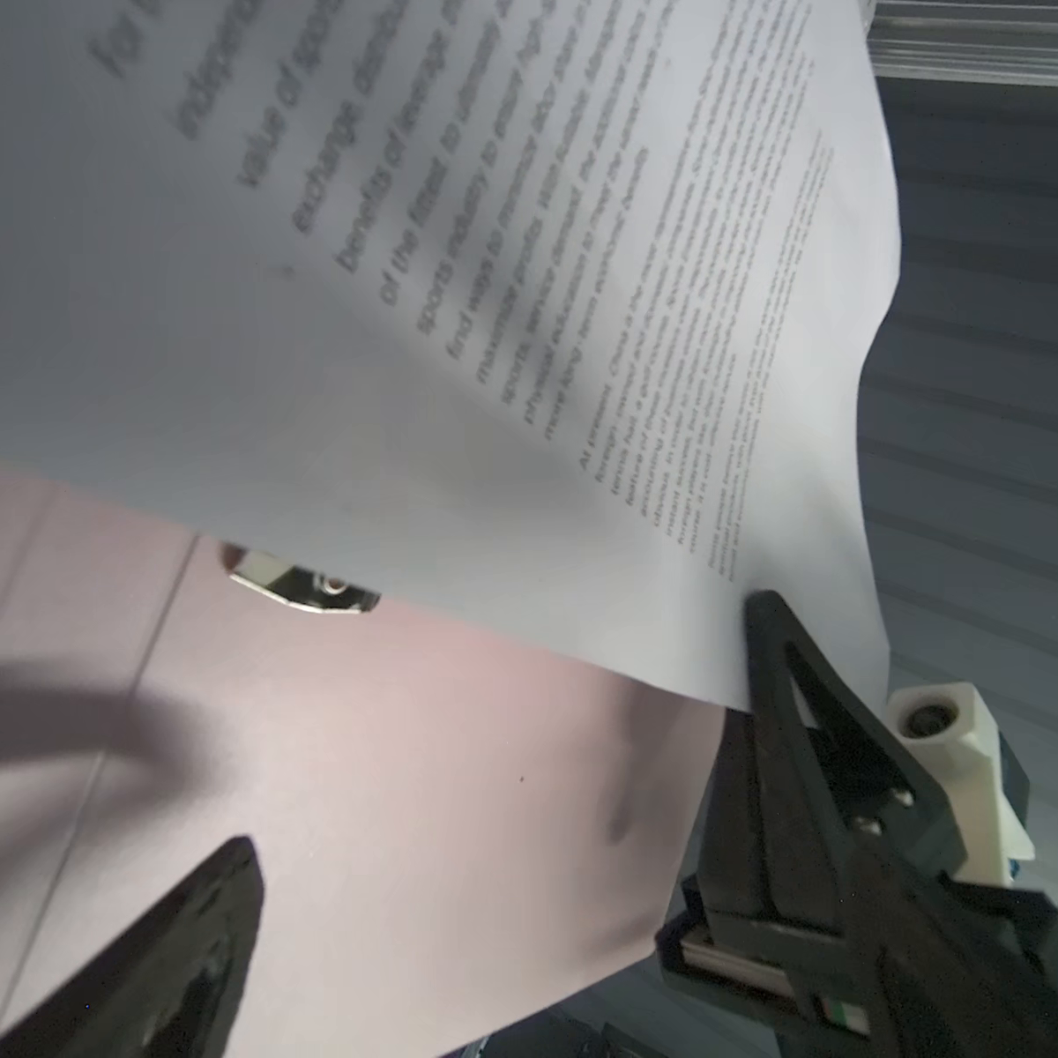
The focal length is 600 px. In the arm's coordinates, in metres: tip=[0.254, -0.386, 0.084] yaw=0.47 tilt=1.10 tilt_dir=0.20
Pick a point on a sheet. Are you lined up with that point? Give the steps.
Sheet: at (428, 292)
Where the gripper would land if lowered straight down: (246, 698)
Offset right in the picture ≈ 0.044 m
Offset up in the picture ≈ 0.065 m
Picture right, in the arm's axes = (cos(yaw), sin(yaw)) = (cos(0.47), sin(0.47)) = (0.892, 0.453)
Picture up, in the arm's axes = (-sin(yaw), cos(yaw)) = (-0.453, 0.892)
Move = offset right · picture right + offset up · picture up = 0.044 · (0.892, 0.453) + 0.065 · (-0.453, 0.892) = (0.010, 0.078) m
Target = tip + move = (0.254, -0.386) + (0.010, 0.078) = (0.264, -0.308) m
Distance to move = √(0.010² + 0.078²) = 0.079 m
Lined up (within 0.02 m)? 0.079 ≥ 0.02, so no
